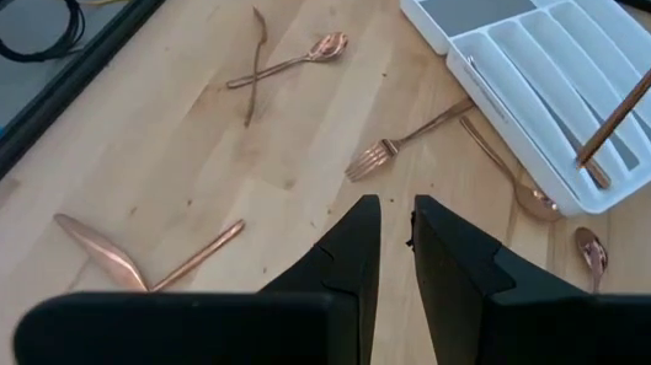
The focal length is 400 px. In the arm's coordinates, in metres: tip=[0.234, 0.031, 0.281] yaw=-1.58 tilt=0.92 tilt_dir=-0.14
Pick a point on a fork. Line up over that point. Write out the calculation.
Fork: pixel (382, 151)
Where the gripper would land: (319, 338)
Error right in the image ≈ 0.059 m
Error up in the image ≈ 0.197 m
Image right, in the arm's axes = (cos(yaw), sin(yaw)) = (cos(-1.58), sin(-1.58)) = (-0.009, -1.000)
Image up, in the arm's axes = (-sin(yaw), cos(yaw)) = (1.000, -0.009)
Move = error right · image right + error up · image up = 0.059 · (-0.009, -1.000) + 0.197 · (1.000, -0.009) = (0.196, -0.061) m
New position = tip + move = (0.234, 0.031) + (0.196, -0.061) = (0.430, -0.030) m
Length of the move = √(0.196² + (-0.061)²) = 0.205 m
Lined up already (within 0.02 m)? 0.205 ≥ 0.02, so no
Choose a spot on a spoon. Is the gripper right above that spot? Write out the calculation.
Spoon: pixel (327, 49)
Where the gripper would land: (319, 338)
Error right in the image ≈ -0.012 m
Error up in the image ≈ 0.330 m
Image right, in the arm's axes = (cos(yaw), sin(yaw)) = (cos(-1.58), sin(-1.58)) = (-0.009, -1.000)
Image up, in the arm's axes = (-sin(yaw), cos(yaw)) = (1.000, -0.009)
Move = error right · image right + error up · image up = -0.012 · (-0.009, -1.000) + 0.330 · (1.000, -0.009) = (0.330, 0.009) m
New position = tip + move = (0.234, 0.031) + (0.330, 0.009) = (0.564, 0.040) m
Length of the move = √(0.330² + 0.009²) = 0.330 m
Lined up (within 0.02 m)? 0.330 ≥ 0.02, so no
